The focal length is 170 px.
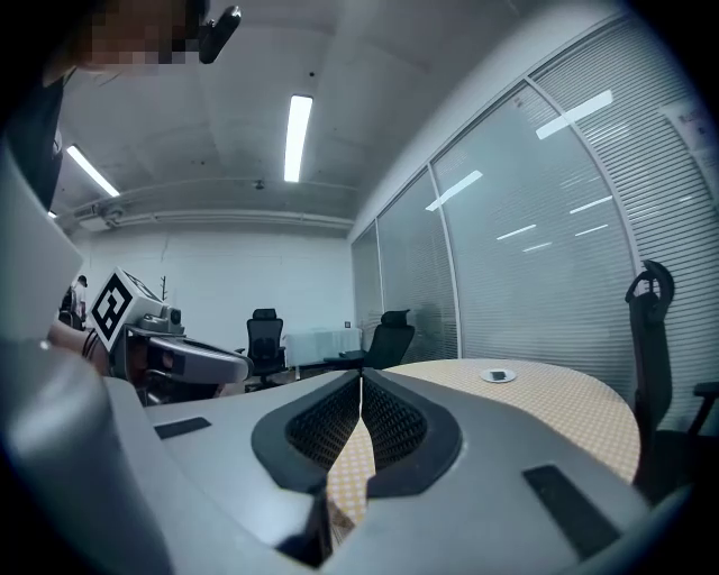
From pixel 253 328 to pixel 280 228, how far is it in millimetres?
1919

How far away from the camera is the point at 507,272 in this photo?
2.656 feet

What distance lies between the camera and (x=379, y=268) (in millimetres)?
2219

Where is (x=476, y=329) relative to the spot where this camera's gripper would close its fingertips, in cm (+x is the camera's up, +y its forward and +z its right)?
(-24.0, 88.1, 78.2)

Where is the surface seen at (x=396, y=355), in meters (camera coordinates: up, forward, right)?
(-0.555, 1.280, 0.280)

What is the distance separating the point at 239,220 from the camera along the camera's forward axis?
94.68 inches

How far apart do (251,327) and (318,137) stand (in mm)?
2888

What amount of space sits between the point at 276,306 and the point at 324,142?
108.31 inches

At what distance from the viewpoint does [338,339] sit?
2530 mm

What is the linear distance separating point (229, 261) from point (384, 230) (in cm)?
270.4

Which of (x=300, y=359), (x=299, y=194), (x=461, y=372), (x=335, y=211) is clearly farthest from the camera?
(x=335, y=211)

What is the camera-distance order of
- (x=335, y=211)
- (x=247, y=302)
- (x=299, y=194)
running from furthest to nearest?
(x=335, y=211)
(x=299, y=194)
(x=247, y=302)

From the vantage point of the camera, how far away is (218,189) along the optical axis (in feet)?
7.915

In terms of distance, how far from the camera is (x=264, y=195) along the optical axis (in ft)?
9.082

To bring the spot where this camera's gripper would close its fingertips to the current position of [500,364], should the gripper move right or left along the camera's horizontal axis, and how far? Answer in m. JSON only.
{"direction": "right", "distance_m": 0.708}

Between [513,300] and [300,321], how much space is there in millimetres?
2826

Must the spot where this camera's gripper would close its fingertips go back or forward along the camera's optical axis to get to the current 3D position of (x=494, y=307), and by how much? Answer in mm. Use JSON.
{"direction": "forward", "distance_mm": 773}

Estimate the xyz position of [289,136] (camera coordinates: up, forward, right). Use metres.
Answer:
(1.530, 1.324, -0.731)

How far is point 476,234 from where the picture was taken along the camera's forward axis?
0.988 meters

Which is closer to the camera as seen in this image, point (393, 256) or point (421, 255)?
point (421, 255)

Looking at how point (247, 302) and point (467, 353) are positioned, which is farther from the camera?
point (247, 302)

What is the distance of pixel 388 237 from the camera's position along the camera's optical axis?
79.91 inches

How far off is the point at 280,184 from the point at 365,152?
5.226ft

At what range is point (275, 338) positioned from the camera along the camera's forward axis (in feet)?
6.930

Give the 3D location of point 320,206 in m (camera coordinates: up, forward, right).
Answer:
(1.595, 3.157, -0.800)

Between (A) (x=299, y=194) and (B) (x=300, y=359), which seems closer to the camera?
(B) (x=300, y=359)

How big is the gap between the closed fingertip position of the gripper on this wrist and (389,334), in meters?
1.461
